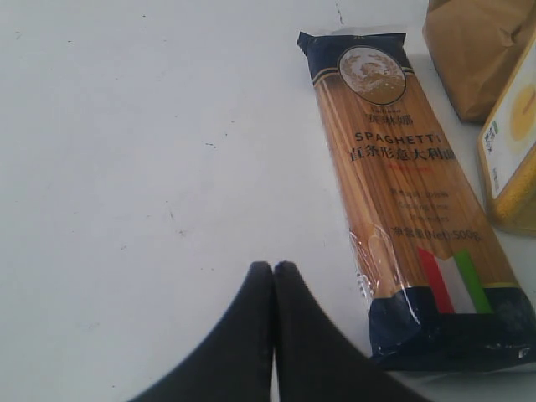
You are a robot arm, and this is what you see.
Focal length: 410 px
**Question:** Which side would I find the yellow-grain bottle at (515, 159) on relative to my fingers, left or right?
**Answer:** Right.

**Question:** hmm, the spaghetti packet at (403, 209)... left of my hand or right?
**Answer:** Right.

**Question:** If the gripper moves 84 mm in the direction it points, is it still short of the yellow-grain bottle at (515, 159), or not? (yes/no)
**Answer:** Yes.

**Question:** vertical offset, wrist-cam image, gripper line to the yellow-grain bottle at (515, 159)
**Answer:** Up by 3 mm.

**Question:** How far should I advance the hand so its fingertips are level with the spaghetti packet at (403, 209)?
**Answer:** 87 mm.

